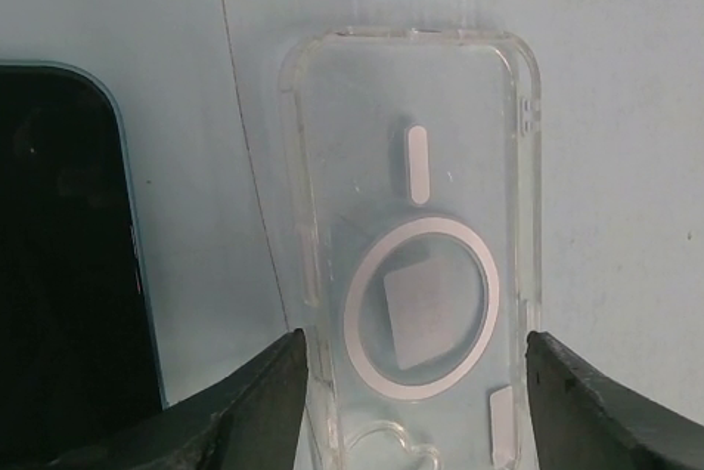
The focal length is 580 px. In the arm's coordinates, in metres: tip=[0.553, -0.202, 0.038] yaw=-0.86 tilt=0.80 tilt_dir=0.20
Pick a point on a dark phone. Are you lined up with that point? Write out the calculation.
Dark phone: at (34, 256)
Where the gripper would land if lowered vertically: (387, 325)
Gap right in the picture ≈ -0.082 m
Gap up in the picture ≈ 0.028 m
Picture right, in the arm's axes = (cos(yaw), sin(yaw)) = (cos(-0.86), sin(-0.86)) = (0.652, -0.758)
Picture up, in the arm's axes = (-sin(yaw), cos(yaw)) = (0.758, 0.652)
Move = gap right × picture right + gap up × picture up = -0.082 × (0.652, -0.758) + 0.028 × (0.758, 0.652) = (-0.032, 0.080) m
Target = tip + move = (0.553, -0.202) + (-0.032, 0.080) = (0.521, -0.122) m
Length of the move = √((-0.032)² + 0.080²) = 0.086 m
Lined up (within 0.02 m)? 0.086 ≥ 0.02, so no
